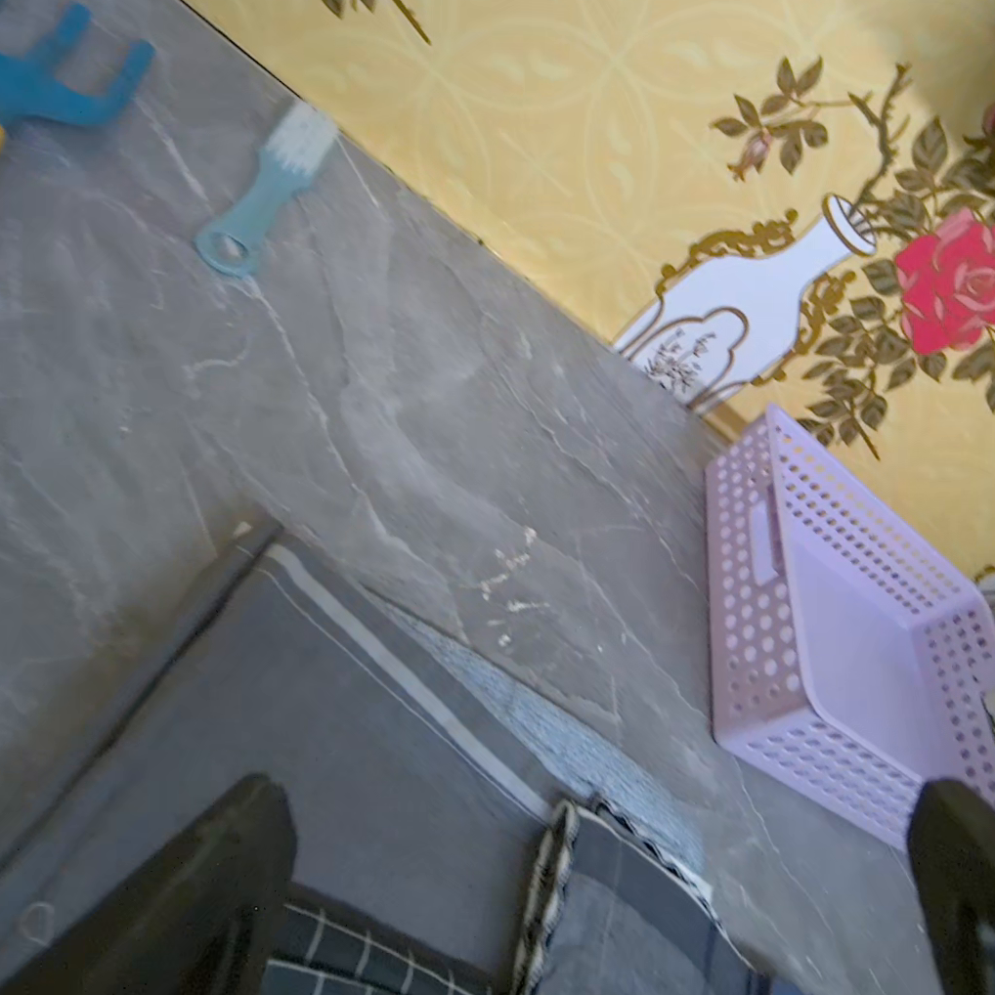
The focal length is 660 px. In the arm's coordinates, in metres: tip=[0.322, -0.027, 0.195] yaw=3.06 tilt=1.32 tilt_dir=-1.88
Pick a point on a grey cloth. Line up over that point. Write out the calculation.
Grey cloth: at (302, 694)
Going straight down, the gripper lands at: (181, 971)
Gap right in the image ≈ 0.008 m
Gap up in the image ≈ 0.079 m
Image right, in the arm's axes = (cos(yaw), sin(yaw)) = (cos(3.06), sin(3.06)) = (-0.997, 0.082)
Image up, in the arm's axes = (-sin(yaw), cos(yaw)) = (-0.082, -0.997)
Move = gap right · image right + gap up · image up = 0.008 · (-0.997, 0.082) + 0.079 · (-0.082, -0.997) = (-0.014, -0.078) m
Target = tip + move = (0.322, -0.027) + (-0.014, -0.078) = (0.308, -0.105) m
Length of the move = √((-0.014)² + (-0.078)²) = 0.079 m
Lined up before the move (within 0.02 m)? 0.079 ≥ 0.02, so no
